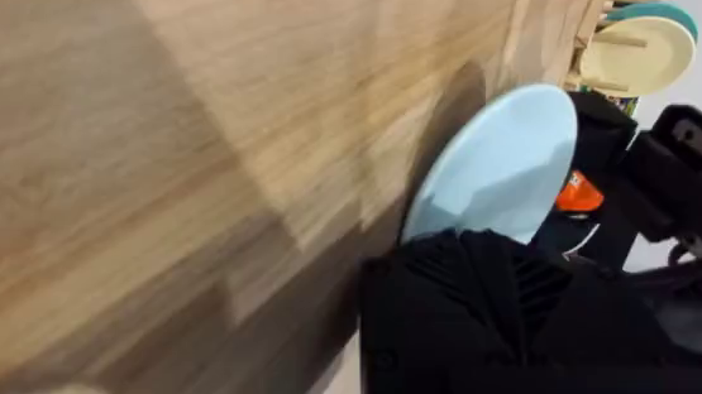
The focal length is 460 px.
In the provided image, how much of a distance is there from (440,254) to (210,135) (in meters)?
0.105

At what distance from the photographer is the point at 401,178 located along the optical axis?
0.562ft

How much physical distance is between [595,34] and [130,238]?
0.590 meters

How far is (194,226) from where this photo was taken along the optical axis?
0.266ft

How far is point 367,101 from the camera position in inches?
4.93

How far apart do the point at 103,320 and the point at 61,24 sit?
0.042 m

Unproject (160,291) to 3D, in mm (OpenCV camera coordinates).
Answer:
(-33, 16, 79)

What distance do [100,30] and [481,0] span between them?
16.4cm

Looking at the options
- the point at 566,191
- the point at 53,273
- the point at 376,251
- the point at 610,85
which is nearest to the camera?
the point at 53,273

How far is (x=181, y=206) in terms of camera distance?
0.077 m

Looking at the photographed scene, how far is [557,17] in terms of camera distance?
366 millimetres

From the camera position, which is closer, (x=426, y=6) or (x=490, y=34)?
(x=426, y=6)

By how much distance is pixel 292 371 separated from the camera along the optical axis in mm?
135

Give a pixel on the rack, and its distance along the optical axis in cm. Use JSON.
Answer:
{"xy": [630, 42], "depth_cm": 52.8}

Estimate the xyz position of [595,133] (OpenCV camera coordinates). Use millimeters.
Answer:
(135, -35, 256)

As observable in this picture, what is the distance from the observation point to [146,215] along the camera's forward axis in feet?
0.234

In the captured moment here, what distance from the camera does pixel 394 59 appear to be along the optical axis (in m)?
0.132

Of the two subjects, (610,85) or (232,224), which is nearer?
(232,224)
